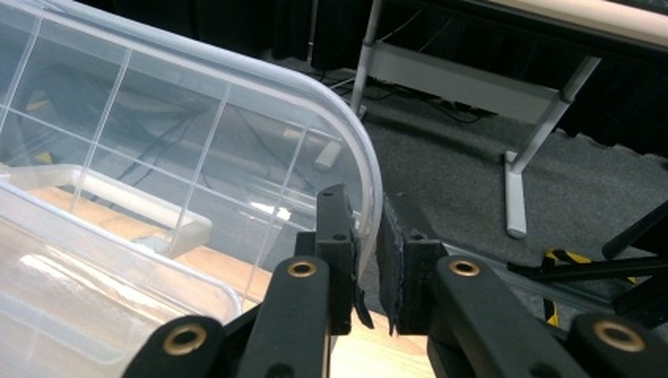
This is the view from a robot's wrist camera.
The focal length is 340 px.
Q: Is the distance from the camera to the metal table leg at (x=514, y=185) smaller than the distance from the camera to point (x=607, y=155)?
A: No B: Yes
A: B
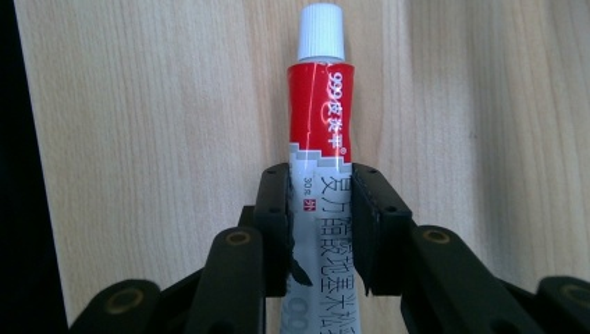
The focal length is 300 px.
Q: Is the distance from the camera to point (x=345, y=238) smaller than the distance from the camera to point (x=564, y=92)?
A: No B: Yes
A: B
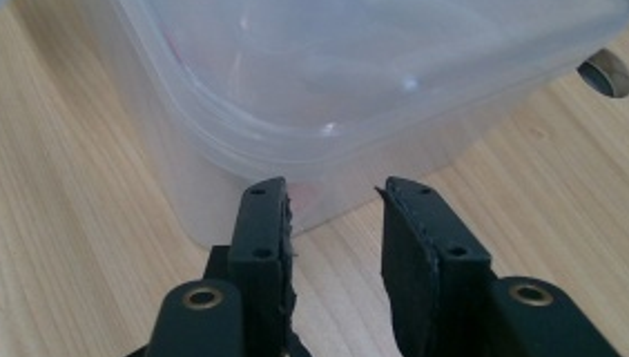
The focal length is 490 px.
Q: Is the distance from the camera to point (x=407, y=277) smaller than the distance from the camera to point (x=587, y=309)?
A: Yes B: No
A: A
